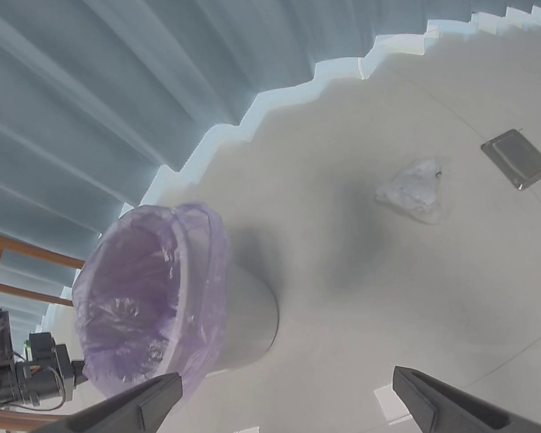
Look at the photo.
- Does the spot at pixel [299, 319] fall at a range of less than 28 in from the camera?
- Yes
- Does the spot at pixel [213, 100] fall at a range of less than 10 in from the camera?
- No
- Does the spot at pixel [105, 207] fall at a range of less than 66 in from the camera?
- Yes
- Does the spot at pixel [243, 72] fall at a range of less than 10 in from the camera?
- No
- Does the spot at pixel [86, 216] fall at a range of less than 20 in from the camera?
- No
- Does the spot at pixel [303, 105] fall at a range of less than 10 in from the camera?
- No
